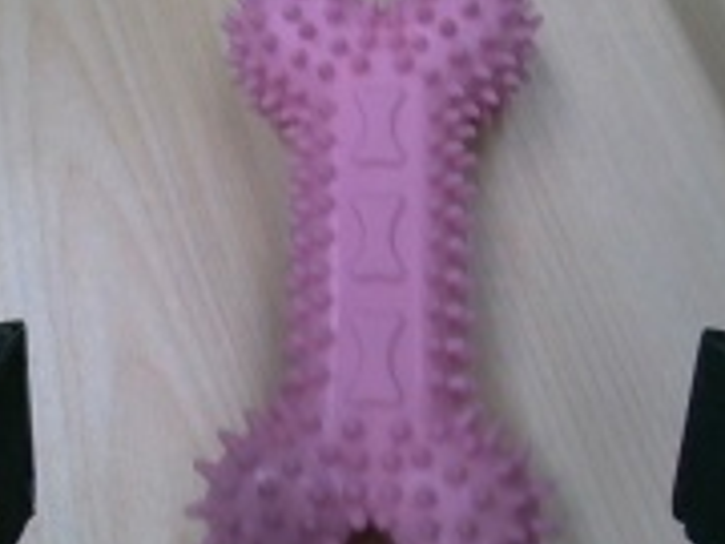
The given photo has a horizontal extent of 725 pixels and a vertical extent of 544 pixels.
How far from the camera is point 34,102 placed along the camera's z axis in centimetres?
18.8

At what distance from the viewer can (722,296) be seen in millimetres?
173

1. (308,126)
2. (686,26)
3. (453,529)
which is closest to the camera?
(453,529)

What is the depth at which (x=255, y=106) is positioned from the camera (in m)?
0.173

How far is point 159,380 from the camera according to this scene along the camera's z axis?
169mm

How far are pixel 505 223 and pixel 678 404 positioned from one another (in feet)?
0.153

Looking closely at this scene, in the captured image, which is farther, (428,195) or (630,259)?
(630,259)

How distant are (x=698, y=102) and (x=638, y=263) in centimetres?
3.7

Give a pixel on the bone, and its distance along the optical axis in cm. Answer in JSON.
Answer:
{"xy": [384, 288], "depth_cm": 14.6}

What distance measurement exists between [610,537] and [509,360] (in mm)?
36

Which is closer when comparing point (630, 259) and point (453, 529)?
point (453, 529)

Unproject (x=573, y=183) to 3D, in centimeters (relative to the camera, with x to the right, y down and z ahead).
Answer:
(4.1, -1.7, 18.0)

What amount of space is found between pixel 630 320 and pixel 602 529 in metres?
0.039

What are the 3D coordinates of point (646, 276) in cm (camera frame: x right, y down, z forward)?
(5.4, 0.1, 17.4)

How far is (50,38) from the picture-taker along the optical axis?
19.3cm

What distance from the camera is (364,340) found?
0.466ft

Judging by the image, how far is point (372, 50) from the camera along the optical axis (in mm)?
161

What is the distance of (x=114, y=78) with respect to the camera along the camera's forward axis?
0.621 ft
